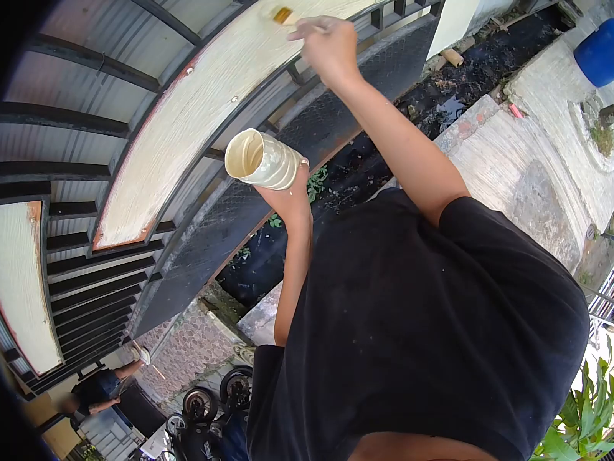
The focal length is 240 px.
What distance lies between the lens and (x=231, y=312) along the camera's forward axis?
1.758 meters

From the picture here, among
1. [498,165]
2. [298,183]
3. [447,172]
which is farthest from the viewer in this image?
[498,165]

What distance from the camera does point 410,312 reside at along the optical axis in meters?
0.186

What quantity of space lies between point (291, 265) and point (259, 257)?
1.645 metres

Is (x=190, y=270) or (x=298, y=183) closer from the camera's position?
(x=298, y=183)

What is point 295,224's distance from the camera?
420 millimetres

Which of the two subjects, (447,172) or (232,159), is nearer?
(447,172)

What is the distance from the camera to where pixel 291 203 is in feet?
1.365

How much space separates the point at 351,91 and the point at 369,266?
227 mm

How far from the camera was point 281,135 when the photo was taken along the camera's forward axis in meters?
0.733

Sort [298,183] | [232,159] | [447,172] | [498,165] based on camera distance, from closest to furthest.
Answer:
[447,172]
[232,159]
[298,183]
[498,165]

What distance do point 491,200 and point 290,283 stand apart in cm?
139.8

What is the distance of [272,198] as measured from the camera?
0.429 m

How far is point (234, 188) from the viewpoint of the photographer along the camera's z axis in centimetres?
82.0

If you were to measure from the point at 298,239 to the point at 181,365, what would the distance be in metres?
2.547

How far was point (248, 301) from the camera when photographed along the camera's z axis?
81.56 inches

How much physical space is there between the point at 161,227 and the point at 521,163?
191.4 centimetres

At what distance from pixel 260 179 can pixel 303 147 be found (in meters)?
0.636

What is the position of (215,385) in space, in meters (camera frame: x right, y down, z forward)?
(-1.056, 1.642, 2.016)

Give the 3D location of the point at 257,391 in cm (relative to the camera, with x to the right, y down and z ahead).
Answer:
(-8.2, 23.4, 28.5)

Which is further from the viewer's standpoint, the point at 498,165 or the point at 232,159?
the point at 498,165

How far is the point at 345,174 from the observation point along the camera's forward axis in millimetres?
1677

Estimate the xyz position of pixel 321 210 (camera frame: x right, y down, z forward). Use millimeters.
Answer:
(111, -150, 1799)
